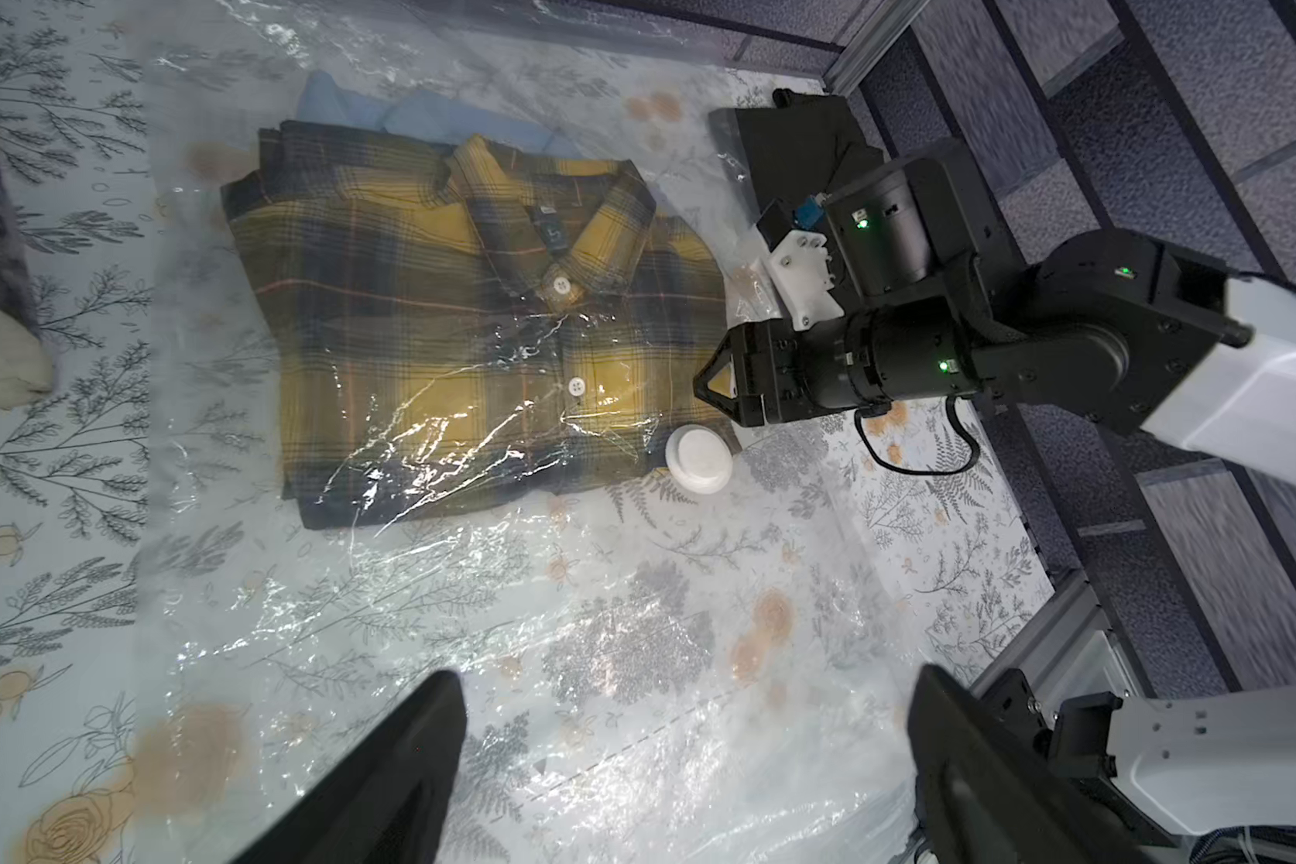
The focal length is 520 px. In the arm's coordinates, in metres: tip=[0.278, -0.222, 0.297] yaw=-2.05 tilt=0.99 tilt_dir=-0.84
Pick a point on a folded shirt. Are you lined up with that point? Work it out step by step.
Folded shirt: pixel (459, 313)
Where the gripper would land if it went straight down: (460, 664)
Offset right in the picture: about -0.040 m
Offset up in the picture: about 0.191 m
Picture right, in the arm's axes = (cos(yaw), sin(yaw)) = (cos(-2.05), sin(-2.05)) = (-0.461, -0.887)
Picture up, in the arm's axes = (-sin(yaw), cos(yaw)) = (0.887, -0.461)
Move = offset right * picture right + offset up * picture up = -0.040 * (-0.461, -0.887) + 0.191 * (0.887, -0.461) = (0.188, -0.053) m
Goal = tip + move = (0.278, -0.222) + (0.188, -0.053) = (0.466, -0.275) m
Distance to move = sqrt(0.188^2 + (-0.053)^2) = 0.195 m
Lined up (within 0.02 m)? 0.195 >= 0.02, so no
